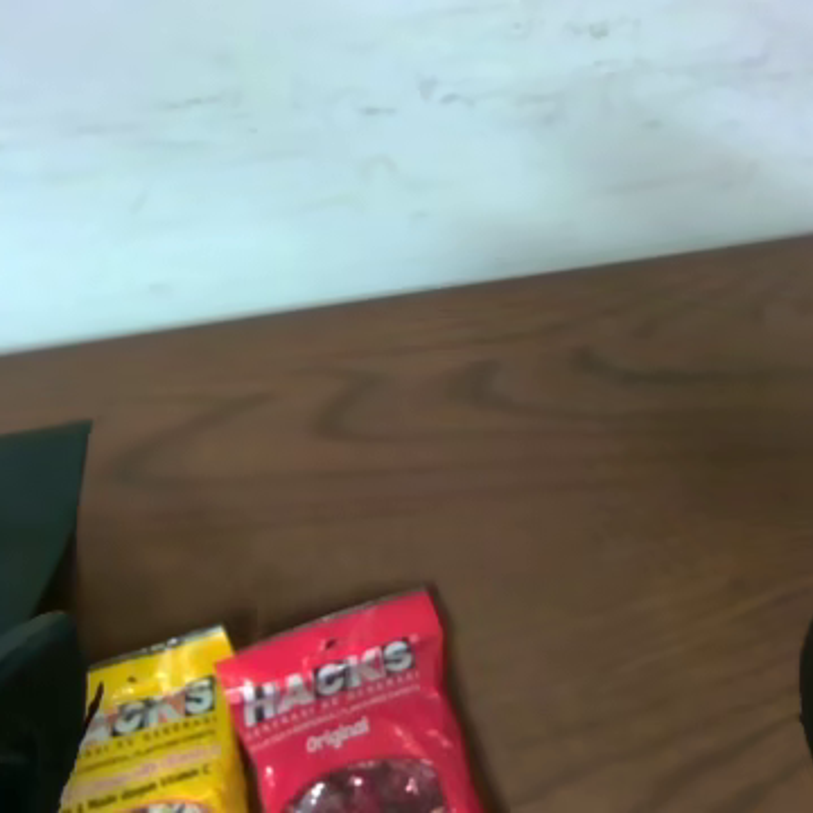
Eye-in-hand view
Moving sideways at a steady speed, the yellow candy packet seen at 159,766 would exit the picture quickest by heading which way, right or left?

Left

If this photo were rotated 180 degrees, which side would the yellow candy packet seen at 159,766 be on, left or right?

Right

